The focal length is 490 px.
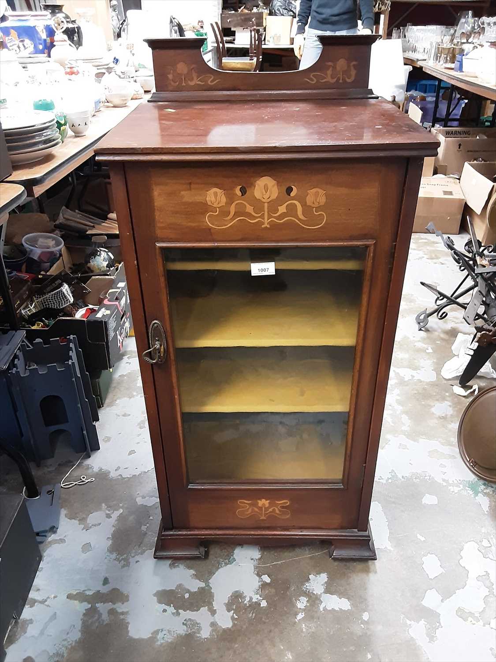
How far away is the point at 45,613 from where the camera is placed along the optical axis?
1242mm

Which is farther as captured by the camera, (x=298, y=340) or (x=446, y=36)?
(x=446, y=36)

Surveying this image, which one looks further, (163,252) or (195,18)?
(195,18)

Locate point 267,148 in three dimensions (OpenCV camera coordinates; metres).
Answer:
(0.03, -0.31, 0.82)

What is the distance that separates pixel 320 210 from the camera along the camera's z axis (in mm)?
897

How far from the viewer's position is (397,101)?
4.11 metres

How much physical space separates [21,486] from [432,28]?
4.23 m

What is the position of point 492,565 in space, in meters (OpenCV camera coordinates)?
(0.68, 0.65, 1.34)

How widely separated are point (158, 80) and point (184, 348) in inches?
26.9

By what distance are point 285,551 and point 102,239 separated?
1.68 m

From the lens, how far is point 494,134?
364 centimetres

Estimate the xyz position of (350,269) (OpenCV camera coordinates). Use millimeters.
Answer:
(212, -127, 1002)

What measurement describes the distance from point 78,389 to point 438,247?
2.49 meters

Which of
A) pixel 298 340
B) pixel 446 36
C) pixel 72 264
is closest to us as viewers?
pixel 298 340

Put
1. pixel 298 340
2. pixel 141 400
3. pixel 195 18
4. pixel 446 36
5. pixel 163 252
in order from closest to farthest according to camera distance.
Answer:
pixel 163 252
pixel 298 340
pixel 141 400
pixel 446 36
pixel 195 18

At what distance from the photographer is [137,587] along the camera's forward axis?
1305 mm

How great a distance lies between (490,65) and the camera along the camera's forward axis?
243cm

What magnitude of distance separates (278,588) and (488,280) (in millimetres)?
1457

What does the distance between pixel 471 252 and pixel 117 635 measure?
2096 millimetres

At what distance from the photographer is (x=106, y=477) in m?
1.62

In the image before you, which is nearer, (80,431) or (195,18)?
(80,431)

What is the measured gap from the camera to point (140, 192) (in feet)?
2.89

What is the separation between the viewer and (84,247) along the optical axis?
7.59 ft
